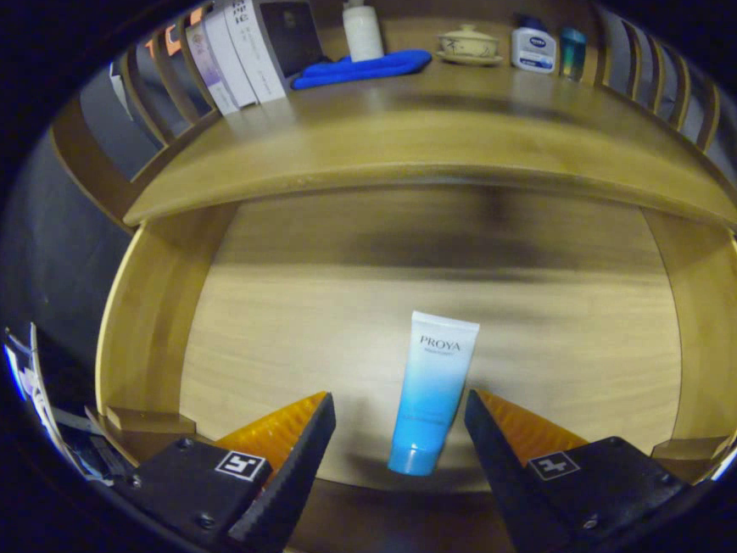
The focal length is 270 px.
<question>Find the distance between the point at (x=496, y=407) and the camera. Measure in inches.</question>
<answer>4.2</answer>
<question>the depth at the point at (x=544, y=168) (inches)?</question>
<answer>3.6</answer>
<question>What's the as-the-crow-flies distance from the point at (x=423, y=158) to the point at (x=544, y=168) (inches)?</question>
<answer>2.1</answer>
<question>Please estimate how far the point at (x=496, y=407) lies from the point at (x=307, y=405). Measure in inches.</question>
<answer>3.7</answer>
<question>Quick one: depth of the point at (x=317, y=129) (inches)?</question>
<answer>5.7</answer>
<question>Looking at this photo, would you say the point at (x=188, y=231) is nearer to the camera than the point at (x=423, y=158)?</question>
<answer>no</answer>
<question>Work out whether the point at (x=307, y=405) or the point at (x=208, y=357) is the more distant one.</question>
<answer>point at (x=208, y=357)</answer>
